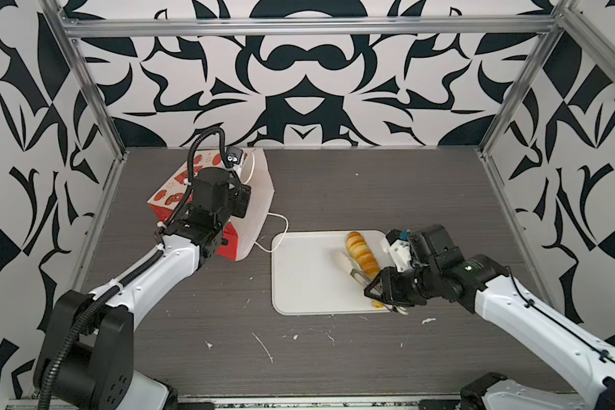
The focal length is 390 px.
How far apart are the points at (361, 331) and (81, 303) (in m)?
0.61
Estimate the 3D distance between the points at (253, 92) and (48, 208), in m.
0.61
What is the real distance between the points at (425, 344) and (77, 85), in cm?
109.7
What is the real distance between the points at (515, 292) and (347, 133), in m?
0.78
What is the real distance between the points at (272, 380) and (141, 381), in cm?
32.2
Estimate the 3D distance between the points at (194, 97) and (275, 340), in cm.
70.0
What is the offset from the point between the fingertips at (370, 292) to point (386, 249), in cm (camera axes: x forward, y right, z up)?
-2.8, 2.7, 9.5
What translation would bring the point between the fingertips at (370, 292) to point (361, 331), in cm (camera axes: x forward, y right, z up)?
5.9, -0.7, -10.4
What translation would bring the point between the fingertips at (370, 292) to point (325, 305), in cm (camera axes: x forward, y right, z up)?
8.3, -8.7, -5.2
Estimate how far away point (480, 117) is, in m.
1.19
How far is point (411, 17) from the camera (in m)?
0.95
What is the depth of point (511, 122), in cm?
115.0
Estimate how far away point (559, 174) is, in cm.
95.2
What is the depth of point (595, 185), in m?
0.84
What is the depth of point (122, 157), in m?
1.24
